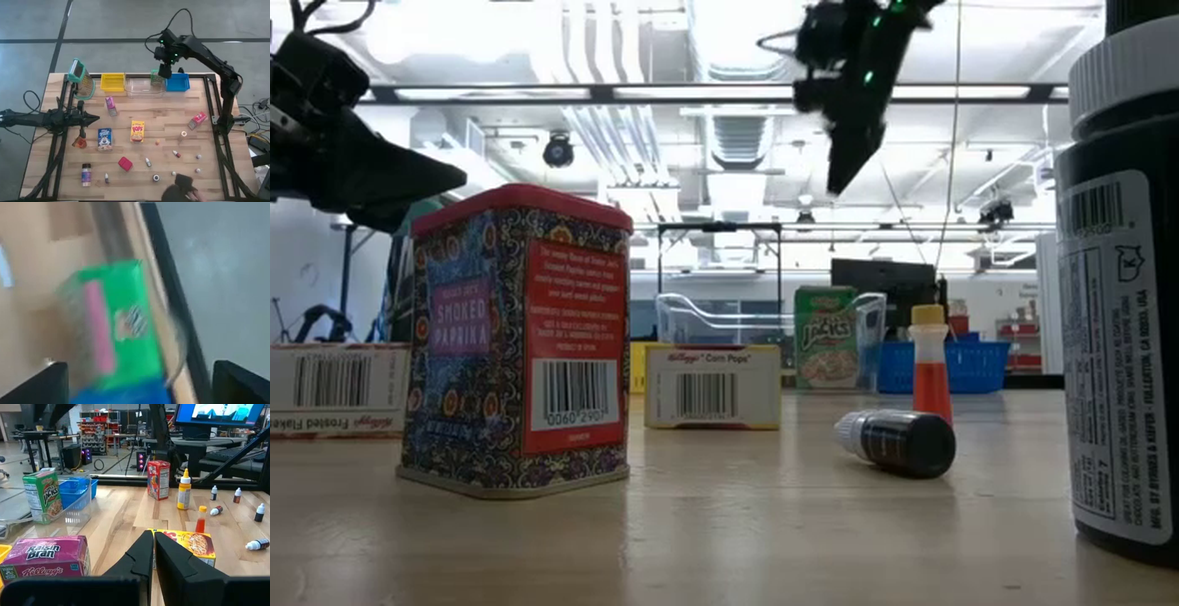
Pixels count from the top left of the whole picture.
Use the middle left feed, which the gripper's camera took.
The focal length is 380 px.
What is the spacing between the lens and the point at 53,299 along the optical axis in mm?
340

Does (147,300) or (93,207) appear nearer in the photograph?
(147,300)

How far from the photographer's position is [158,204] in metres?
1.271

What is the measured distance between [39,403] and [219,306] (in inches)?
50.05

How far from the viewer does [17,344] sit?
1.076 feet

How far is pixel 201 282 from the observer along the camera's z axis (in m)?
1.297

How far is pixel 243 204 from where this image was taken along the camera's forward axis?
4.497ft

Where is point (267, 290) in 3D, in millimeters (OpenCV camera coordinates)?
(466, -42, 1374)

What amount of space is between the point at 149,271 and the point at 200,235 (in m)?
0.996

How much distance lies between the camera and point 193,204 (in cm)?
131.1

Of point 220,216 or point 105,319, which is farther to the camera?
point 220,216

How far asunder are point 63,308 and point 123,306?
0.433 feet

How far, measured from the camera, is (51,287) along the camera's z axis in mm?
340

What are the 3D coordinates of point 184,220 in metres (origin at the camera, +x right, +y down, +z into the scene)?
(0.163, -0.274, 1.295)

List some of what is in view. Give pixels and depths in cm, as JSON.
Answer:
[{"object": "green cereal box", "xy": [113, 329], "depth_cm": 22.2}]

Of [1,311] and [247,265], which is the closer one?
[1,311]

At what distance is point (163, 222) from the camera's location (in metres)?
1.271

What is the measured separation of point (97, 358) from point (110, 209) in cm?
18.4
